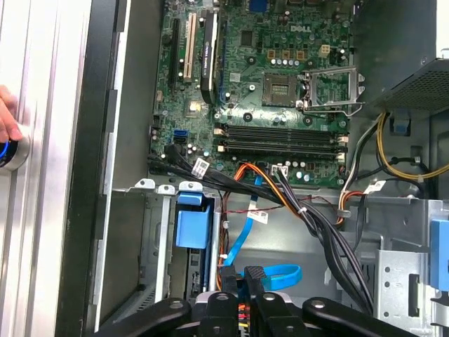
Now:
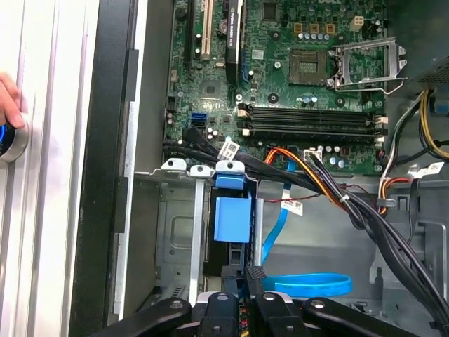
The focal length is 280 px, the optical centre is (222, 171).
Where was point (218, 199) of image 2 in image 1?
[180, 212]
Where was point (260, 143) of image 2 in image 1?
[234, 158]
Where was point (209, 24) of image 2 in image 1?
[191, 50]
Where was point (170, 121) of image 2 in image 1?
[154, 137]
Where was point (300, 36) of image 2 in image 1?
[273, 61]
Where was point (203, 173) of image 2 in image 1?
[168, 192]
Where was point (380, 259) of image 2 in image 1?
hidden
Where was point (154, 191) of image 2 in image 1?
[139, 199]
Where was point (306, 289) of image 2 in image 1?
hidden
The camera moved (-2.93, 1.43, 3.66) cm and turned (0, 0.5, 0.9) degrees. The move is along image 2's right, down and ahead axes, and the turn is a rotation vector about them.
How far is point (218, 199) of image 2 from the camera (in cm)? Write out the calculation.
In image 1: (180, 212)
Lens distortion: small
With the camera's turn undone = (180, 212) rotated by (0, -0.5, -0.9) degrees = (178, 213)
Shift in x = 178 - 218 = -40 px
Pixels from centre = 178 - 222 = -44 px
Depth = (focal length * move right - pixels from centre * move ahead) / shift = (280 * (-2.93) - (-44) * 3.66) / (-40) = (-820.4 - (-161.04)) / (-40) = -659.36 / (-40) = 16.5 cm
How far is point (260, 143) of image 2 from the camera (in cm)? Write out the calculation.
In image 1: (234, 158)
Lens distortion: small
With the camera's turn undone = (234, 158) rotated by (0, -0.5, -0.9) degrees = (231, 158)
Shift in x = 231 - 260 = -29 px
Pixels from centre = 231 - 222 = 9 px
Depth = (focal length * move right - pixels from centre * move ahead) / shift = (280 * (-2.93) - 9 * 3.66) / (-29) = (-820.4 - 32.94) / (-29) = -853.34 / (-29) = 29.4 cm
